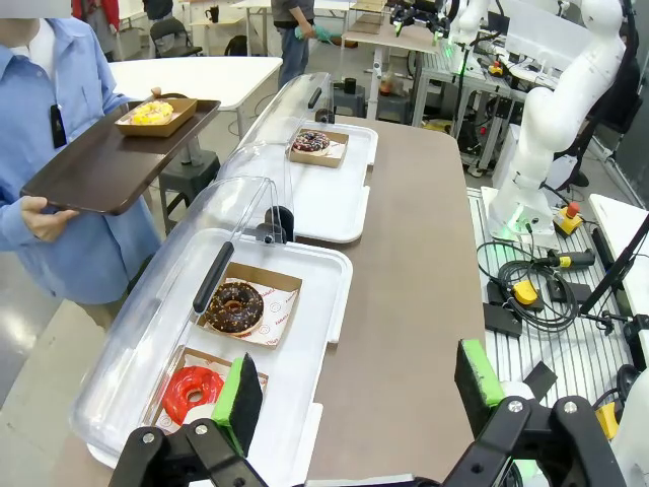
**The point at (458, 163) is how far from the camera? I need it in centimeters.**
93.5

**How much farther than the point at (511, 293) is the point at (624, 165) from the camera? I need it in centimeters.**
204.3

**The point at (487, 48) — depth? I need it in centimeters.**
242.0

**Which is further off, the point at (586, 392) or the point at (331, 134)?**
point at (331, 134)

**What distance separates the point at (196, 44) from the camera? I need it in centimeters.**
372.0

